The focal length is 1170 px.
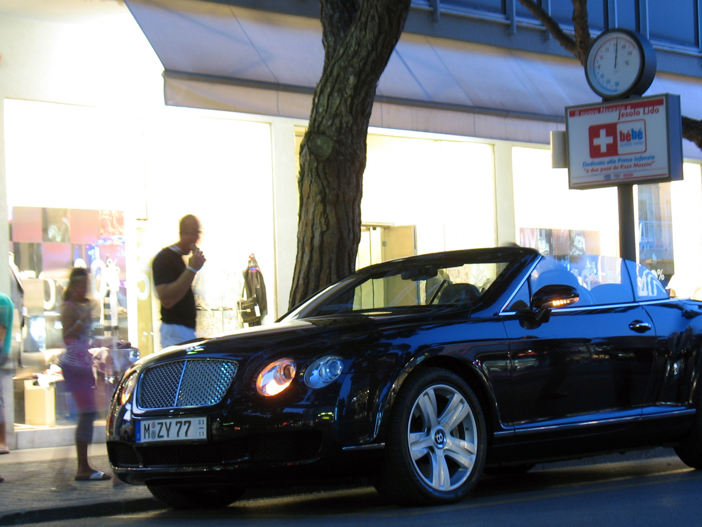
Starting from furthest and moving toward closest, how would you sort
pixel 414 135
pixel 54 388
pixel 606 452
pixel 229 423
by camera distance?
pixel 414 135, pixel 54 388, pixel 606 452, pixel 229 423

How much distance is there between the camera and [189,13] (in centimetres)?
1363

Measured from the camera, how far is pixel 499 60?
56.6 feet

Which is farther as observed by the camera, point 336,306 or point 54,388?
point 54,388

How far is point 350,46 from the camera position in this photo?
9947mm

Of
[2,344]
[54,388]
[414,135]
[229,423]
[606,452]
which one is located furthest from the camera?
[414,135]

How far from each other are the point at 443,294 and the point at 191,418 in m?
1.87

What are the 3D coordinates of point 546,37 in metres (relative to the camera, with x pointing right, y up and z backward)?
(3.05, 3.52, -18.08)

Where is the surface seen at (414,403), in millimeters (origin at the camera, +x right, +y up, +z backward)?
(347, -763, -6352)

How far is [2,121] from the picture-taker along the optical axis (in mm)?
12382

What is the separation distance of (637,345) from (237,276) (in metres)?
7.25

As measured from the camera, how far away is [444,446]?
6.50 m

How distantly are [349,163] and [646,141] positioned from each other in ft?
10.5

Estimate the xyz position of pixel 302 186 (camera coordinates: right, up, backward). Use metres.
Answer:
(-0.42, 0.66, -10.02)

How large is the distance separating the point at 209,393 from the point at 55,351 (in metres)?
6.93

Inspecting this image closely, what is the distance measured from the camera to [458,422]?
259 inches

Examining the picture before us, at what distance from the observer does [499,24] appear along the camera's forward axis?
1752 cm

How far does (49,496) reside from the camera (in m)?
7.76

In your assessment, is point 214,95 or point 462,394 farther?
point 214,95

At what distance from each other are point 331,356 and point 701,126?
8414 mm

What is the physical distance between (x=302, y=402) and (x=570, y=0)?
13802mm

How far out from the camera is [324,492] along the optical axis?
798cm

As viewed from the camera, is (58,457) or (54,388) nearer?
(58,457)
